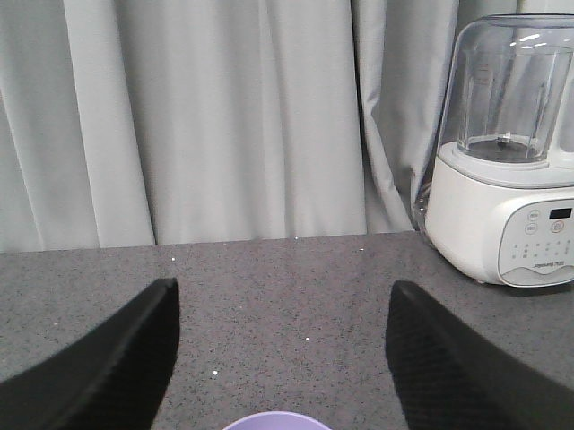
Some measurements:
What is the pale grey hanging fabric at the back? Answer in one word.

Curtain

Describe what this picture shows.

A white appliance with a clear top stands on a dark speckled surface in front of grey curtains, with two dark gripper fingers and part of a pale purple round object in the foreground.

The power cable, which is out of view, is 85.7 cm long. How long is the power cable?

The power cable is 85.7 cm long.

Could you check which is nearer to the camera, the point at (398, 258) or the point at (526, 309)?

The point at (526, 309).

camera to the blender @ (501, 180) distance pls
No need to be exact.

Approximately 58 cm.

